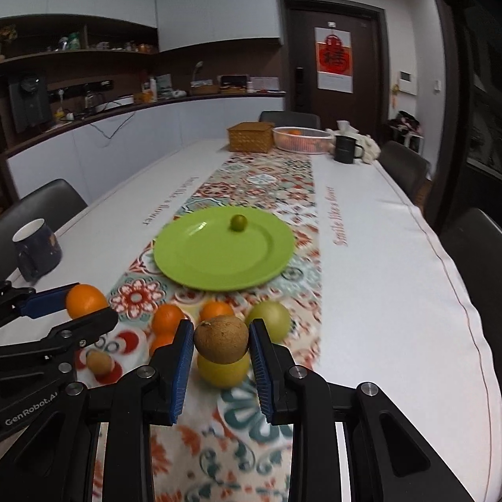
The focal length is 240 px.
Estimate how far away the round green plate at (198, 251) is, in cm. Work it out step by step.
True size ≈ 21.1 cm
Edge pixels: (154, 248), (293, 248)
Apparent size = 293 − 154 = 139 px
Distance from the camera = focal length × true size / apparent size = 240 × 21.1 / 139 = 36.4 cm
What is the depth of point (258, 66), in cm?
158.6
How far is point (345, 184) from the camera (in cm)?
58.5
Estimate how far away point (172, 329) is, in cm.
24.1
